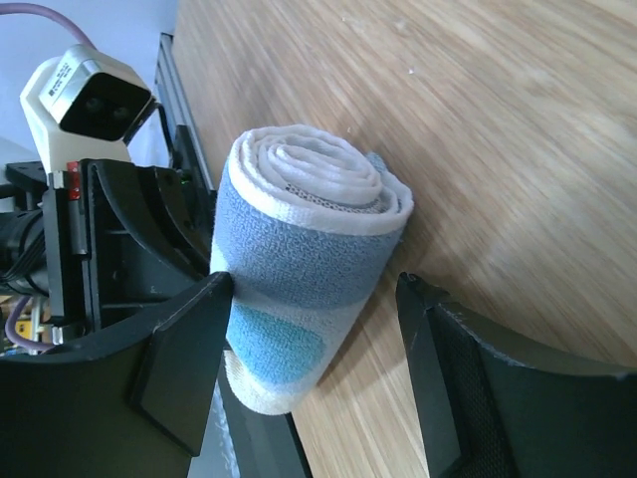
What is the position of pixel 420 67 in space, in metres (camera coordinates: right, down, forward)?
(0.037, -0.064, 0.144)

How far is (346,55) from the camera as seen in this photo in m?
0.183

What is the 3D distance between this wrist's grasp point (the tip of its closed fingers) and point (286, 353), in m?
0.029

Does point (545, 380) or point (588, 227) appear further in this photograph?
point (588, 227)

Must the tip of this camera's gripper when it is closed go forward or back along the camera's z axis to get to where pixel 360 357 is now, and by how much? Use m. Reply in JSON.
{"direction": "forward", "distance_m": 0.029}

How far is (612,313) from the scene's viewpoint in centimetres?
9.3

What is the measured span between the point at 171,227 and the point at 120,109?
0.075 metres

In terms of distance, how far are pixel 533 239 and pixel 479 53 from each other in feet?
0.201

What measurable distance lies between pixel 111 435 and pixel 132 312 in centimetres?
15.1

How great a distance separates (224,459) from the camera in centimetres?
34.0

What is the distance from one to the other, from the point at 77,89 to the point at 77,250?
0.083 m

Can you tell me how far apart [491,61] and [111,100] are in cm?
19.5

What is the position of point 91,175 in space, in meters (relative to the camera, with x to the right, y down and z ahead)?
(-0.115, -0.032, 0.195)

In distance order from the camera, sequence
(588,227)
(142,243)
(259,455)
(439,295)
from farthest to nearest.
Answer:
(259,455) → (142,243) → (439,295) → (588,227)

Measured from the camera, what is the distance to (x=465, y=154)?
128 millimetres

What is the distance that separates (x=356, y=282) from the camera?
0.451 ft

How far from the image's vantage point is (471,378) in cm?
8.2

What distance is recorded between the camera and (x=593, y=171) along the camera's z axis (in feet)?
0.316

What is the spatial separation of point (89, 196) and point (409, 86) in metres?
0.163

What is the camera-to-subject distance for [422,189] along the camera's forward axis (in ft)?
0.475

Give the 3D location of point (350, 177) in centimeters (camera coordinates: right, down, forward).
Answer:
(1.0, -2.1, 13.2)

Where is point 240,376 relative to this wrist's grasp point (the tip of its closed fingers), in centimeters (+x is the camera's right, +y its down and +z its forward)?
(-3.3, 4.4, 2.6)

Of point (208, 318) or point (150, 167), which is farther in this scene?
point (150, 167)

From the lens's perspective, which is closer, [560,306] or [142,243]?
[560,306]

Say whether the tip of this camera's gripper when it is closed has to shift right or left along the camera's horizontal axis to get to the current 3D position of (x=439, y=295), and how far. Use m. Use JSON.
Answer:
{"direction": "right", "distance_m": 0.040}

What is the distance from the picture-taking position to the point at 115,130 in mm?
232

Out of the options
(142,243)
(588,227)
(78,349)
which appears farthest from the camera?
(142,243)
